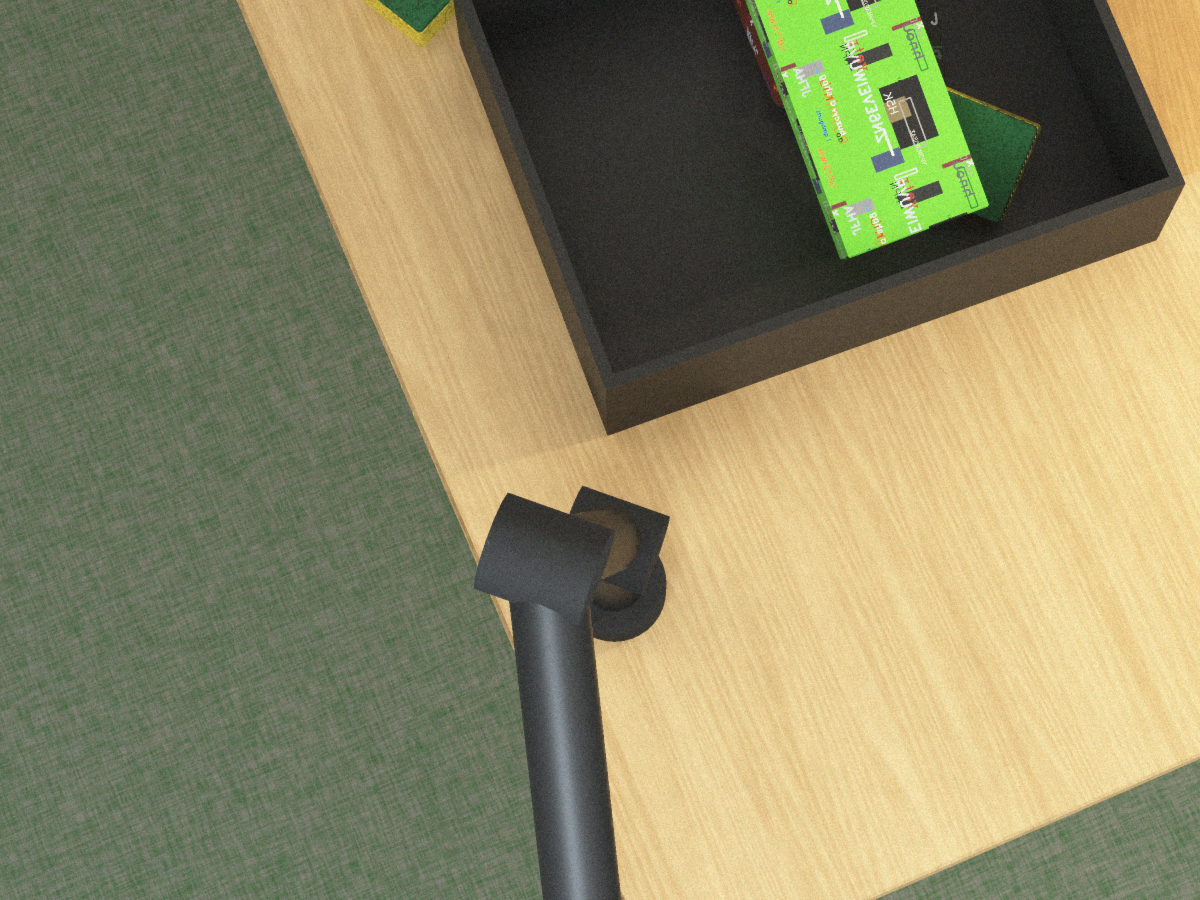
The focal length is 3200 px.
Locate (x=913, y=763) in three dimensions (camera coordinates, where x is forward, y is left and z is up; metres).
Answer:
(2.105, -0.206, -0.206)

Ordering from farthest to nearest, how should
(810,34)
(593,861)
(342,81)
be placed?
(342,81) > (810,34) > (593,861)

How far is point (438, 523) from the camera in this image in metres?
2.793

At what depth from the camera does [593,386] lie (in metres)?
2.131

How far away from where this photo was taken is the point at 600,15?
2.230 metres

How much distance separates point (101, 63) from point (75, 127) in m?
0.065

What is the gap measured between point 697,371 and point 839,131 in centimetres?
18.2

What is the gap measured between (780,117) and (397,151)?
0.872 ft

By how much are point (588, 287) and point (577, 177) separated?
79 millimetres

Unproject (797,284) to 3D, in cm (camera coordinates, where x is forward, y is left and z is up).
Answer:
(218.1, -13.5, 11.3)

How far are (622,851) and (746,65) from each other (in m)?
0.551

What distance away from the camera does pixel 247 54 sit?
290.0 centimetres

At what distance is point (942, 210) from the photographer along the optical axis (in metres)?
2.092

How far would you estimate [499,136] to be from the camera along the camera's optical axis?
2171 millimetres

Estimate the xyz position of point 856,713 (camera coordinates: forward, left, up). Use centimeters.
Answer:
(211.3, -16.9, -17.4)

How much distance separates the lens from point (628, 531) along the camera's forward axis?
1.883 m

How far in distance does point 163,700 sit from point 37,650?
0.119 metres

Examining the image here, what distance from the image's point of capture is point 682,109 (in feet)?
7.260

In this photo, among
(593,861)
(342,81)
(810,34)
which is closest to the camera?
(593,861)

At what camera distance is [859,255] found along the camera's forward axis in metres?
2.186

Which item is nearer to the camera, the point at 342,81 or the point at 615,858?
the point at 615,858

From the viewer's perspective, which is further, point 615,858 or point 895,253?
point 895,253
